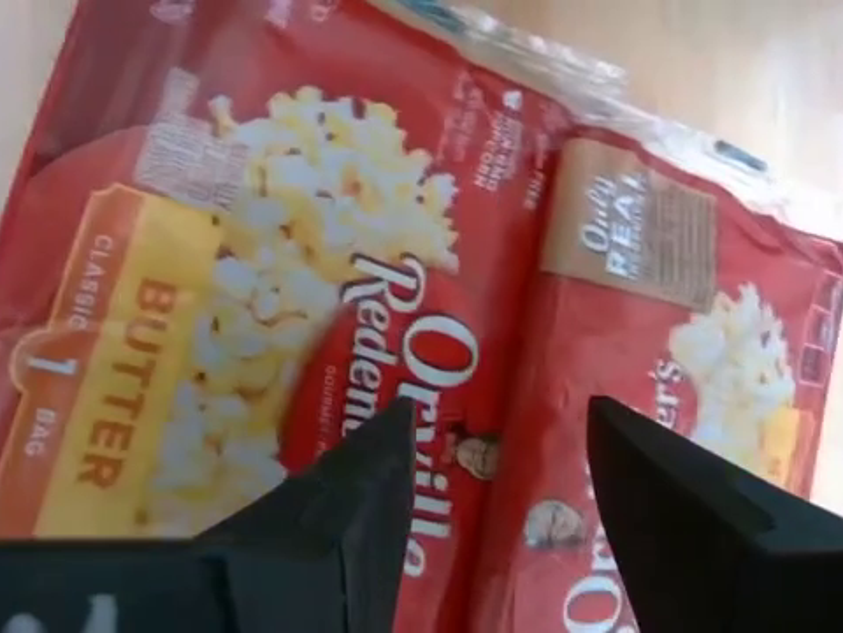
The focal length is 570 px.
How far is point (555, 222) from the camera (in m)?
0.12
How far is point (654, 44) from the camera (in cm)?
14.2
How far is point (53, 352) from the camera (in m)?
0.09
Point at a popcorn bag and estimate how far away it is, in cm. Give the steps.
Location: (257, 275)
Endpoints: (0, 221), (511, 366)
Apparent span = sqrt((511 - 0)^2 + (366 - 221)^2) = 531 px
True span ≈ 9.4 cm
Distance from the camera = focal length * true span / apparent span = 570 * 9.4 / 531 = 10.1 cm
